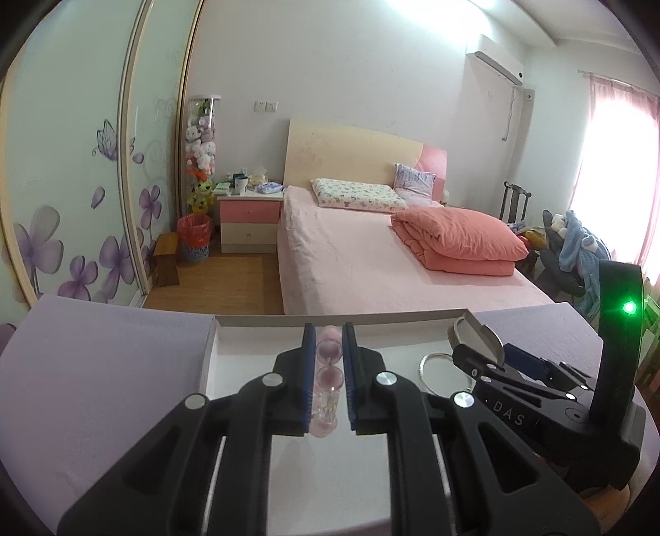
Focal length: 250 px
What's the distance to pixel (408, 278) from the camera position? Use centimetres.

The distance between the lens and pixel (408, 278) is 105.0 centimetres.

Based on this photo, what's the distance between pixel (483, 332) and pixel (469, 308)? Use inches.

Pixel (483, 332) and pixel (469, 308) sit about 29.8 inches from each other.

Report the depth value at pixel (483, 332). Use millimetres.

The camera is separated from pixel (483, 332) by 278 millimetres.

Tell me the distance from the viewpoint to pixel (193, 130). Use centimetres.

The estimated depth of pixel (193, 130) from the camera is 138.5 centimetres.

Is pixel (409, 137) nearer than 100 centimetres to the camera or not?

Nope

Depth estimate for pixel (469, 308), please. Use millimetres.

Relative to the camera, pixel (469, 308) sits at a depth of 928 millimetres.

